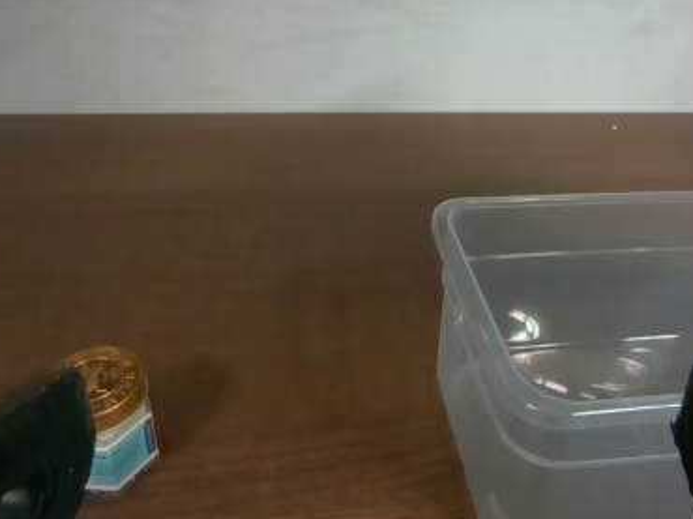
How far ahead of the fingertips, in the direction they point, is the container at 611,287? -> About 8.0 in.
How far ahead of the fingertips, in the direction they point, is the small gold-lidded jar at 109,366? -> About 4.7 in.
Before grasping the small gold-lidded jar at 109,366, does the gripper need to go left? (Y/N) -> Y.
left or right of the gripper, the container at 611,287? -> Right.
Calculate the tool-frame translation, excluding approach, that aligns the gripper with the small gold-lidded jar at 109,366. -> 4.6 in to the left, 4.1 in down.
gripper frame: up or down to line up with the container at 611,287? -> Down.
